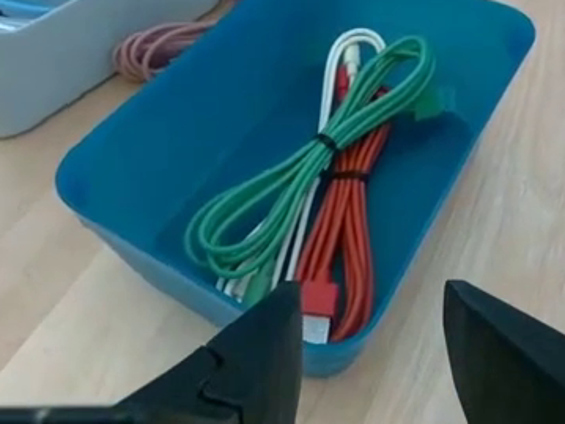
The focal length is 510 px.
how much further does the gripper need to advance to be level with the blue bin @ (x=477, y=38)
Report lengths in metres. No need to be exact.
Around 0.17 m to go.

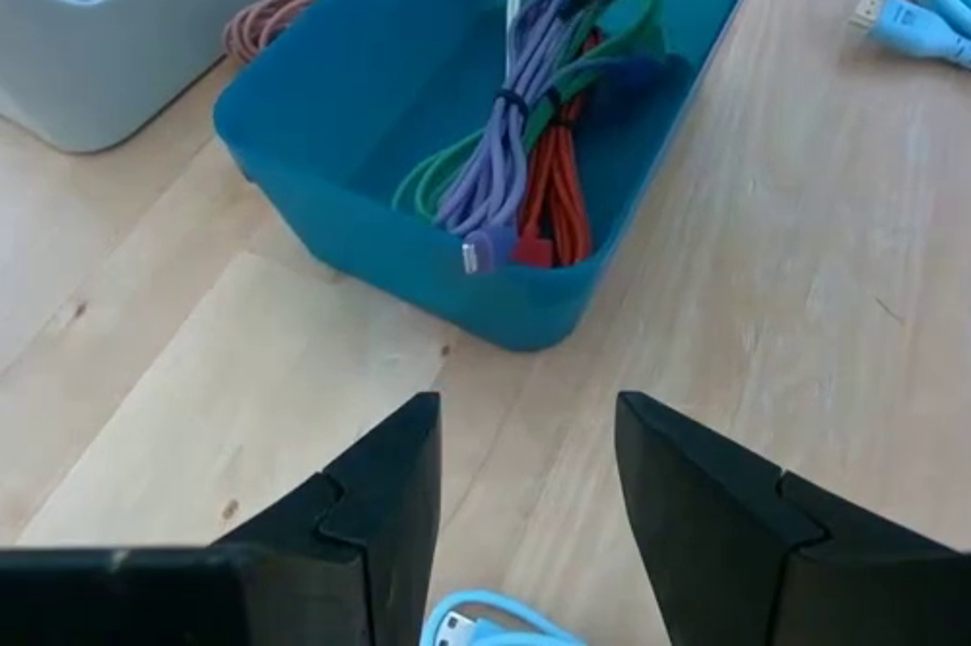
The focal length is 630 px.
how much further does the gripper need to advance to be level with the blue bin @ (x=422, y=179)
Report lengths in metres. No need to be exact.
Around 0.15 m to go.

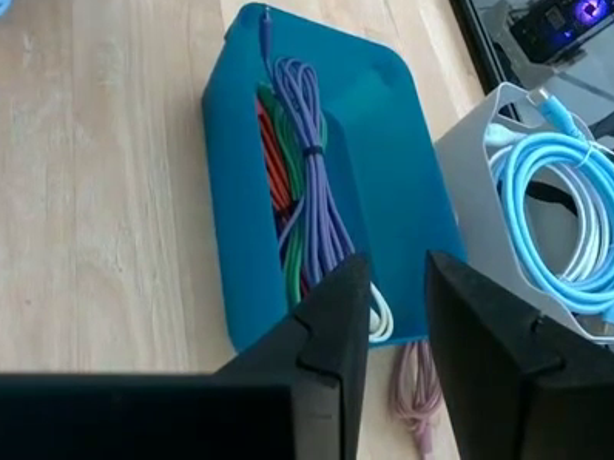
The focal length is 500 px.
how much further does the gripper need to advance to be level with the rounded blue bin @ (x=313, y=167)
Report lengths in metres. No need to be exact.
Around 0.17 m to go.

